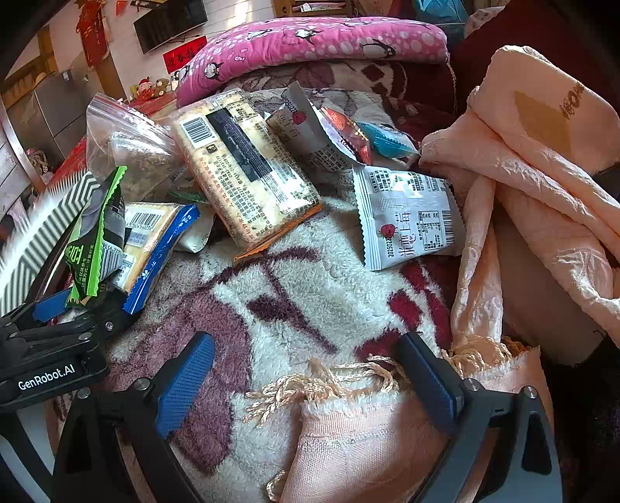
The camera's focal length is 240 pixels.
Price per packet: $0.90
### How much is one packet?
One packet costs $0.90.

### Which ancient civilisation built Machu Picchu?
The Inca

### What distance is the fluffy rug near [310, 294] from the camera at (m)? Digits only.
0.119

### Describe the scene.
Several snack packets and a clear plastic bag lie on a fluffy patterned blanket in a home. A peach-coloured cloth bag with frayed edges is on the right, and red decorations hang in the background. Dark gripper fingers with blue pads reach in from the bottom.

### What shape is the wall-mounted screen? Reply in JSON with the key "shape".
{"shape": "rectangular"}

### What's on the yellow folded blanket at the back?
The folded blanket at the back is pink, not yellow, and it has penguins and light spots on it.

